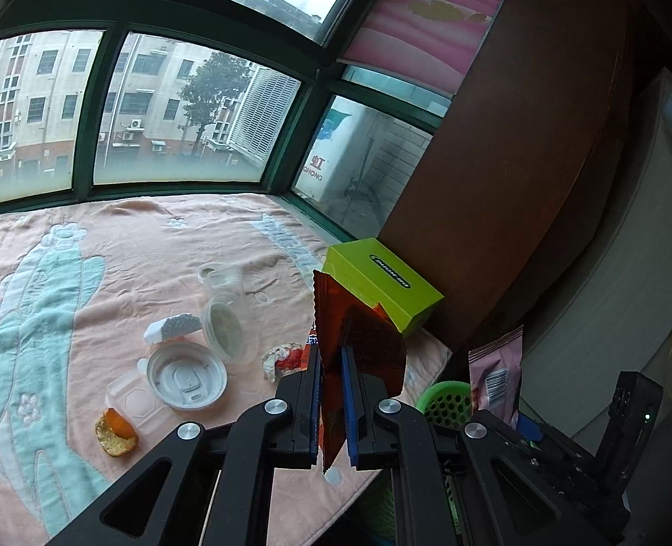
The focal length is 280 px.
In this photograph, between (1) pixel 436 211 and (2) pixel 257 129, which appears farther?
(2) pixel 257 129

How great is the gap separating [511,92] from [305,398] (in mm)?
627

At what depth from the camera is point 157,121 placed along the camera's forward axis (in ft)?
1.660

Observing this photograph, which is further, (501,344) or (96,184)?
(96,184)

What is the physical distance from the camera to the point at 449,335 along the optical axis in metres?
0.568

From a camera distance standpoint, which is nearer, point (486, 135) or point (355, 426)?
point (355, 426)

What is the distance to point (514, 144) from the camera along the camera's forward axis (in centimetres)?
42.0

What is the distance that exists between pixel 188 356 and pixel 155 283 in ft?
0.503

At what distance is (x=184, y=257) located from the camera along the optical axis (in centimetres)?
45.6

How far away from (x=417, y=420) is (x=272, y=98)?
2.902ft

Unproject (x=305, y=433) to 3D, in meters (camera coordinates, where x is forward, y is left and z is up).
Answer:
(0.068, 0.008, -0.044)

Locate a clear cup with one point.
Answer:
(226, 322)

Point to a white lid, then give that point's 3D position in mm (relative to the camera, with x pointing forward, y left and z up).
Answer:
(187, 375), at (278, 172, -118)

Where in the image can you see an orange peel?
[117,431]

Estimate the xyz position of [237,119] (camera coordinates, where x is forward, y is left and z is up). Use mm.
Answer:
(683, 278, 443)

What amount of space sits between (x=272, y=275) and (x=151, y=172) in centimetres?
45.4

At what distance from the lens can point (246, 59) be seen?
55.1 cm

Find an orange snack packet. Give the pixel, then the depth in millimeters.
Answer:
[356, 338], 121 millimeters

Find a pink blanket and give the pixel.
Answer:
[114,228]

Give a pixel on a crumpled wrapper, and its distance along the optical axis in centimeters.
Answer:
[282, 360], 32.0 centimeters

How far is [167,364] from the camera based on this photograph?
0.911ft

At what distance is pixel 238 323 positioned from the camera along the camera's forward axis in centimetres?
37.0

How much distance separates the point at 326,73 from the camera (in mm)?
719
